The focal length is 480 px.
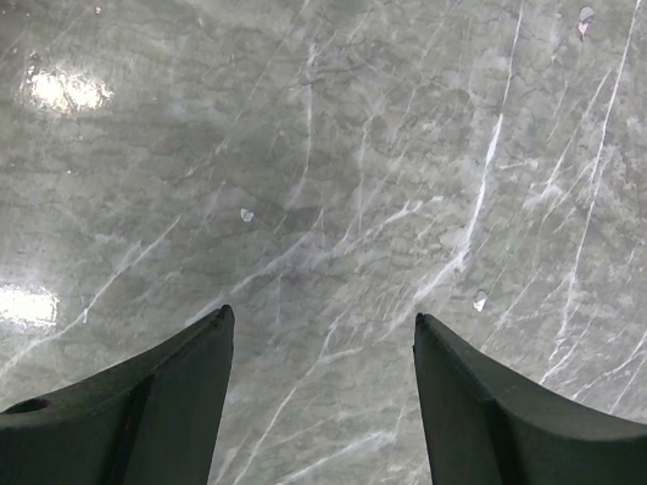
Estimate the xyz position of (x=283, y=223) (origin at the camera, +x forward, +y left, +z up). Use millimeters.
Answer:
(261, 22, 10)

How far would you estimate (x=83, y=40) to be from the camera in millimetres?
210

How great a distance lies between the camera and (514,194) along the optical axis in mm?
319

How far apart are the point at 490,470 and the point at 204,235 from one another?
0.654 feet

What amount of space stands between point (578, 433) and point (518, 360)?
327mm

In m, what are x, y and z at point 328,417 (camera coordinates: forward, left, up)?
(0.300, -0.003, -0.112)

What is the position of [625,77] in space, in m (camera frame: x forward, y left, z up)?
(0.335, -0.216, 0.118)

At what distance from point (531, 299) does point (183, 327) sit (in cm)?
24.8

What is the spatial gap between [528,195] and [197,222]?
22.0 cm

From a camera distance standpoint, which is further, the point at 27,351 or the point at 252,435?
the point at 252,435

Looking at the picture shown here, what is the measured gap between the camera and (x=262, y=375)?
276 mm

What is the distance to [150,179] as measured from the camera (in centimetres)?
23.2

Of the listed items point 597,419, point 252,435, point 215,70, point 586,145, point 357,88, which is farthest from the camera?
point 586,145

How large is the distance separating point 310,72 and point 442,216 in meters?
0.120

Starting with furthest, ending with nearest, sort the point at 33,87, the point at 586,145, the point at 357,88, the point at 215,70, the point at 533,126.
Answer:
the point at 586,145 > the point at 533,126 > the point at 357,88 > the point at 215,70 > the point at 33,87

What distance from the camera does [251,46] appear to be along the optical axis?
0.775 feet

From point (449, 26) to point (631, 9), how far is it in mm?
152

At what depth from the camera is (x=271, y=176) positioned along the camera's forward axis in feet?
0.831

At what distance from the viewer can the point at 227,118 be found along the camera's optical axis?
239 millimetres

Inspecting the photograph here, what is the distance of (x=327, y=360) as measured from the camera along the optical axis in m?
0.291

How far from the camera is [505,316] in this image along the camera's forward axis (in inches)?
13.41

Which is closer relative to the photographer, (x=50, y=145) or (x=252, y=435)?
(x=50, y=145)

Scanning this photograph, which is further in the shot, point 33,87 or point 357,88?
point 357,88
